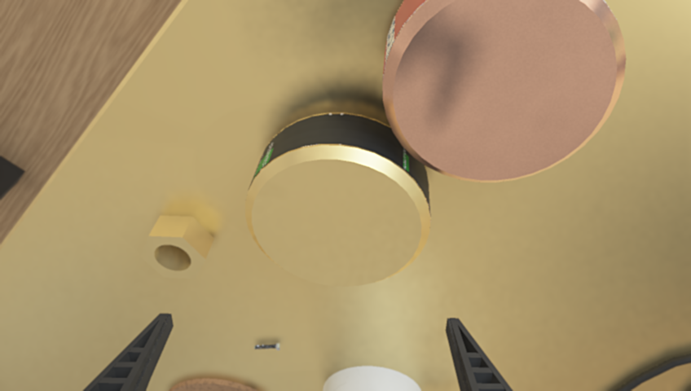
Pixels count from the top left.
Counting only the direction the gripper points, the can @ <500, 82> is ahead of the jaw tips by 5.0 cm.
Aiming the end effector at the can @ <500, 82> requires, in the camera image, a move up.
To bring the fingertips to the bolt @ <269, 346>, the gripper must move 4.0 cm to the left, 13.8 cm down and 13.3 cm forward.
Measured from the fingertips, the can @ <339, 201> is 6.8 cm away.
